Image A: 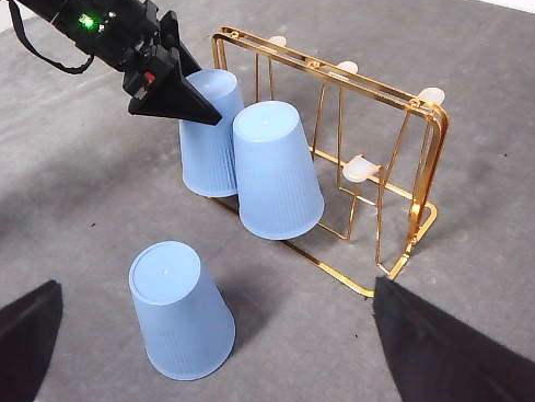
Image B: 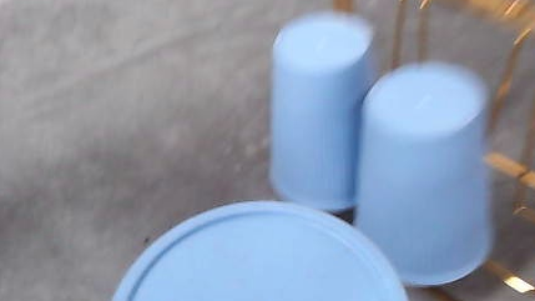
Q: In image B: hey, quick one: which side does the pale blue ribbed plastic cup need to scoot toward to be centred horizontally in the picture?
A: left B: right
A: A
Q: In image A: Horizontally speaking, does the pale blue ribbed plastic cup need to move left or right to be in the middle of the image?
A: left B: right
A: B
